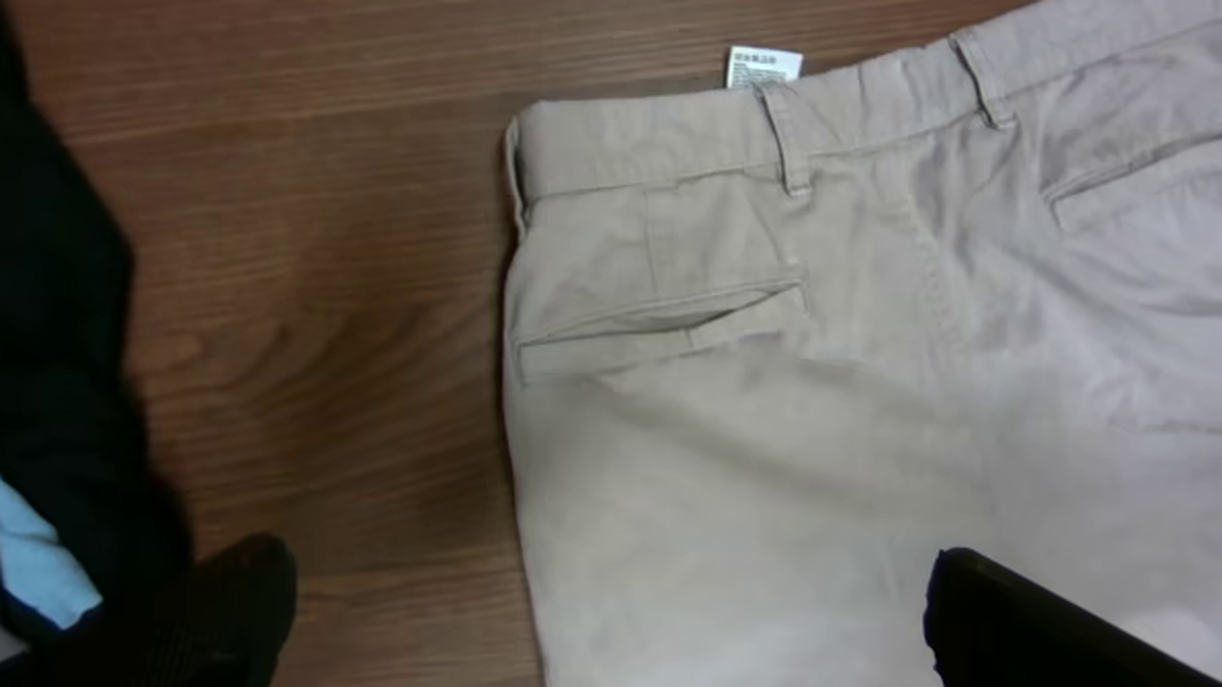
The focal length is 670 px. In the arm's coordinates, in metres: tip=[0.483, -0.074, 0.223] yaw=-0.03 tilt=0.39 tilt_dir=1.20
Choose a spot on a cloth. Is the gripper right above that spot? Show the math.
Cloth: pixel (888, 292)
Where the gripper would land: (549, 365)
Offset right in the picture: about 0.172 m
Offset up in the picture: about 0.036 m
Picture right, in the arm's axes = (cos(yaw), sin(yaw)) = (cos(-0.03), sin(-0.03)) = (1.000, -0.030)
Picture up, in the arm's axes = (-sin(yaw), cos(yaw)) = (0.030, 1.000)
Move = offset right * picture right + offset up * picture up = 0.172 * (1.000, -0.030) + 0.036 * (0.030, 1.000) = (0.173, 0.031) m
New position = tip + move = (0.483, -0.074) + (0.173, 0.031) = (0.656, -0.043) m
Length of the move = sqrt(0.173^2 + 0.031^2) = 0.176 m
Lined up (within 0.02 m)? 0.176 >= 0.02, so no
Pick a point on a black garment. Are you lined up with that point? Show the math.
Black garment: pixel (46, 405)
Where the gripper would land: (549, 365)
Offset right in the picture: about -0.202 m
Offset up in the picture: about -0.010 m
Picture right, in the arm's axes = (cos(yaw), sin(yaw)) = (cos(-0.03), sin(-0.03)) = (1.000, -0.030)
Picture up, in the arm's axes = (-sin(yaw), cos(yaw)) = (0.030, 1.000)
Move = offset right * picture right + offset up * picture up = -0.202 * (1.000, -0.030) + (-0.010) * (0.030, 1.000) = (-0.202, -0.004) m
New position = tip + move = (0.483, -0.074) + (-0.202, -0.004) = (0.281, -0.078) m
Length of the move = sqrt((-0.202)^2 + (-0.004)^2) = 0.202 m
Lined up (within 0.02 m)? 0.202 >= 0.02, so no
